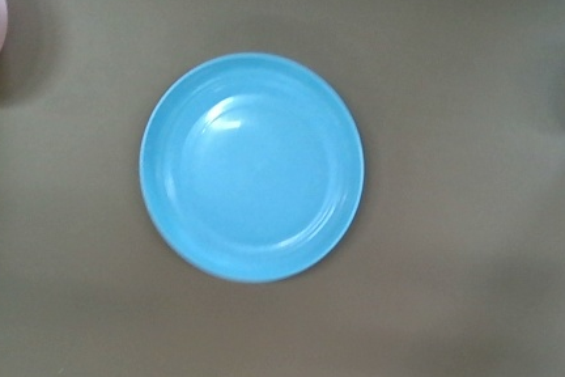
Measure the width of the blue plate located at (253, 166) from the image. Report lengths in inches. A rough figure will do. 8 in.
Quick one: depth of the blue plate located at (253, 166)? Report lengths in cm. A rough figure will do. 47 cm.
